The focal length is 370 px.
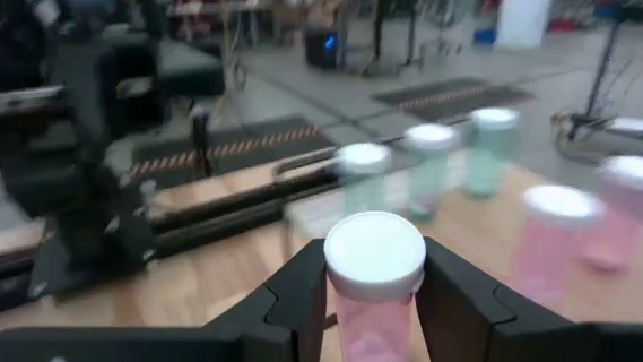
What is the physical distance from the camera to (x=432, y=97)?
3.585 metres

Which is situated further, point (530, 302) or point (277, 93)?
point (277, 93)

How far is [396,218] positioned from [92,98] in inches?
7.35

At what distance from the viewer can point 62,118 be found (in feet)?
0.770

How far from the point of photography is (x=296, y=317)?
0.065 m

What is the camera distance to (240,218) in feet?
1.641

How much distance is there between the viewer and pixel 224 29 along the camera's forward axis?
16.338ft

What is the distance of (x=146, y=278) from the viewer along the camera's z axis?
421 millimetres

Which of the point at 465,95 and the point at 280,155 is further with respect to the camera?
the point at 465,95

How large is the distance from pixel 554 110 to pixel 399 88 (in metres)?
1.470

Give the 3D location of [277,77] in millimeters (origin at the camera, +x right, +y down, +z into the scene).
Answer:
(-534, -1256, 4508)

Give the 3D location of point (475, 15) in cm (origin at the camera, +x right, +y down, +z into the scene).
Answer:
(221.3, -238.0, 523.4)

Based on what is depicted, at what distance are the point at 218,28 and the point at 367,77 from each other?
2.191 metres

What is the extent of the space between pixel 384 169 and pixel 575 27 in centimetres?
650.4

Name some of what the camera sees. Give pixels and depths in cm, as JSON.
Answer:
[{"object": "pink bottle", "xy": [372, 309], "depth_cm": 9.0}]

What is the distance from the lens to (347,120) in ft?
10.393

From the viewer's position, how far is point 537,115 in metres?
3.040

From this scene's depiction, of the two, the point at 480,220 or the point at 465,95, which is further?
the point at 465,95
